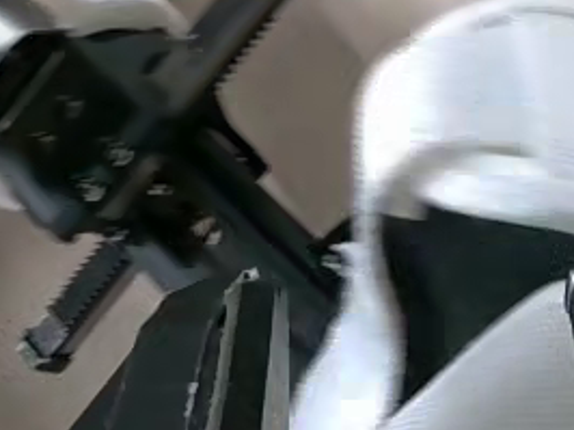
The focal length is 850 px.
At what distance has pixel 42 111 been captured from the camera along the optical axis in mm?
178

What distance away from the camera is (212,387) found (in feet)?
0.23

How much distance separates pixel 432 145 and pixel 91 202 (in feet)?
0.29

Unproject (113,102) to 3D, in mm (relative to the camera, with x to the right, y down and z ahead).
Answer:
(-36, -23, 177)

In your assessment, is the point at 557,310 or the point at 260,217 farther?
the point at 260,217

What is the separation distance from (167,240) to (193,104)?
3.0 centimetres

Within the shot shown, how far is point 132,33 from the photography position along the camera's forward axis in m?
0.19

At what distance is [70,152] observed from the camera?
0.18 meters

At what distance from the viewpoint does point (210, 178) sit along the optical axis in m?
0.18

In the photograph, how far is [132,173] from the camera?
17.7cm

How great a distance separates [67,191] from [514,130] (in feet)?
0.33

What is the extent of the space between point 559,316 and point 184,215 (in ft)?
0.31

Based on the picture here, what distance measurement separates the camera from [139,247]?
18.8 cm

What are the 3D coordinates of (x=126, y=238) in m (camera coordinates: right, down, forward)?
(-0.035, 0.005, 0.189)

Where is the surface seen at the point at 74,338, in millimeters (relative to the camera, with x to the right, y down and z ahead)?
(-51, 30, 209)

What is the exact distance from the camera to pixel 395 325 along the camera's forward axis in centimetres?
13.5

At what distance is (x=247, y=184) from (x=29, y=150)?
0.150ft

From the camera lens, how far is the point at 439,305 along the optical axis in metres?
0.14
